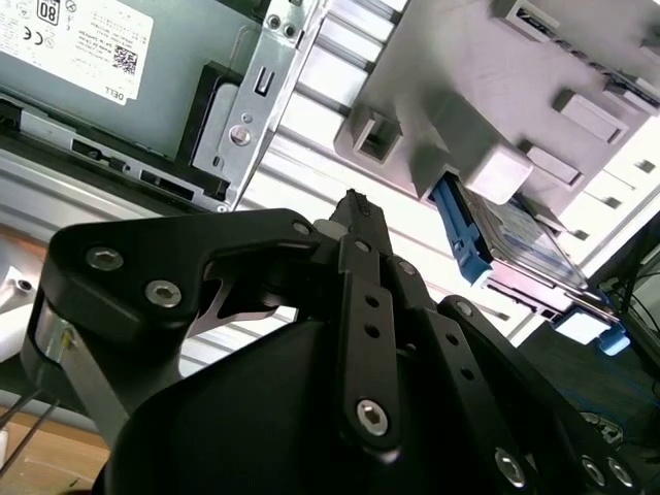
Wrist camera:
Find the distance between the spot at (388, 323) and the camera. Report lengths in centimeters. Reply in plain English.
About 8.9 cm.
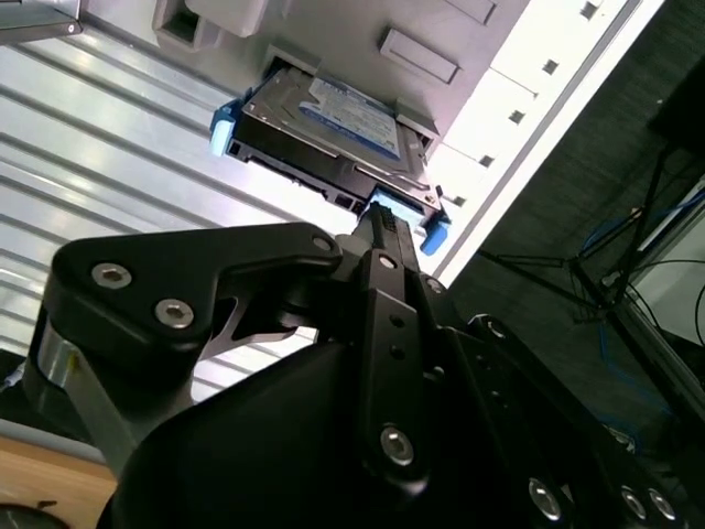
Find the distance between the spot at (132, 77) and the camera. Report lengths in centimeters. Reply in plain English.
About 32.4 cm.
